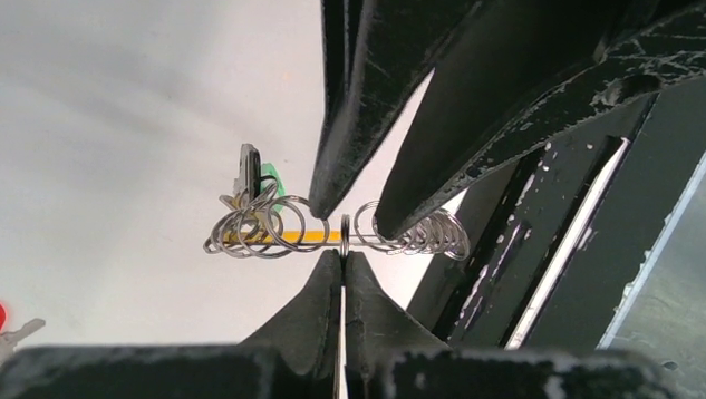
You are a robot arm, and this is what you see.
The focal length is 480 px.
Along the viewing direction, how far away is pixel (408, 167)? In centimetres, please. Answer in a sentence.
The camera is separated from pixel (408, 167) by 13.3 centimetres.
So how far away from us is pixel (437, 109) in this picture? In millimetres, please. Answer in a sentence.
From the viewpoint of this photo, pixel (437, 109) is 126 millimetres away.
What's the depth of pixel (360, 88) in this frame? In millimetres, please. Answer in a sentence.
The distance between the lens and pixel (360, 88) is 95 millimetres.
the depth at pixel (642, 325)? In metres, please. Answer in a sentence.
The z-distance from the camera to pixel (642, 325) is 0.393 metres.
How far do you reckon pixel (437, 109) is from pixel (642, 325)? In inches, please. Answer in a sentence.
Taking depth into account, pixel (437, 109) and pixel (642, 325) are 14.5 inches apart.
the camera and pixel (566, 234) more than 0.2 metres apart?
Yes
